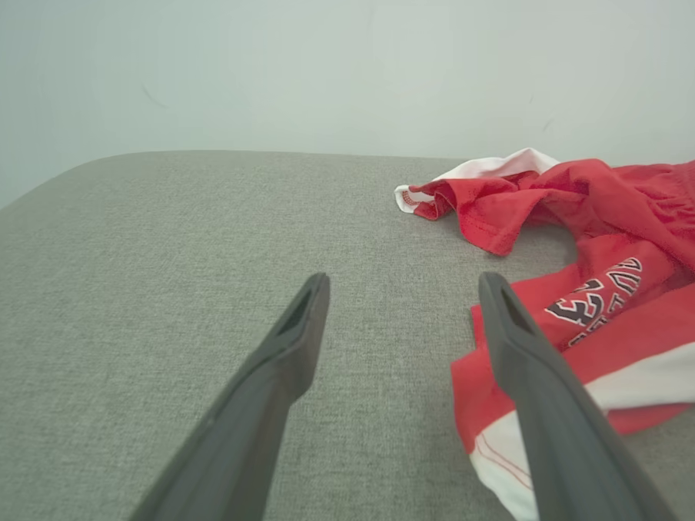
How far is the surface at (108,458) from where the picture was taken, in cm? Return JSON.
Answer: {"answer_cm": 16.4}
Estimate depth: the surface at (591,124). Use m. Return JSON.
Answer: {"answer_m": 0.538}
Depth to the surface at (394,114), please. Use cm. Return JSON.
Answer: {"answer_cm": 57.4}
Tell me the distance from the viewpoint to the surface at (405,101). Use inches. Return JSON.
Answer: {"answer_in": 22.1}
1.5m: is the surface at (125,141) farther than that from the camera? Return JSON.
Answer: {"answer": false}
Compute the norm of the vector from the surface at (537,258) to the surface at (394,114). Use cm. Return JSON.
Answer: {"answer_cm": 40.7}
